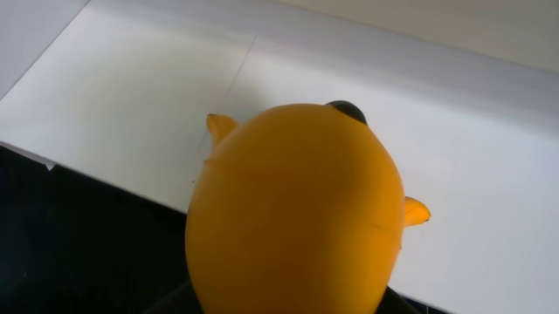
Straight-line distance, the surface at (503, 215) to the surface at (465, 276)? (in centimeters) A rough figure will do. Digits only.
5

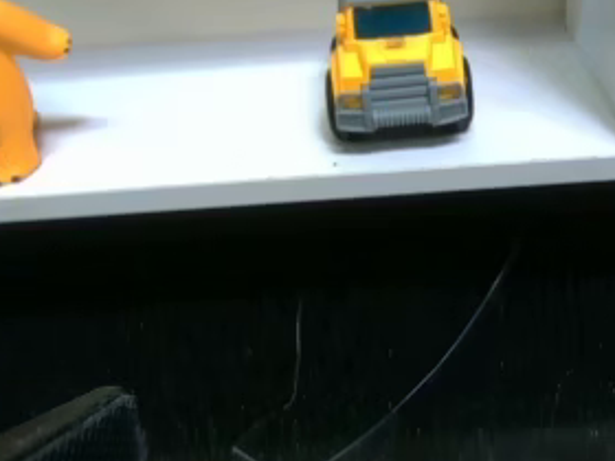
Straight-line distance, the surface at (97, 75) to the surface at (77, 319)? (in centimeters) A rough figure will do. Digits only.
14

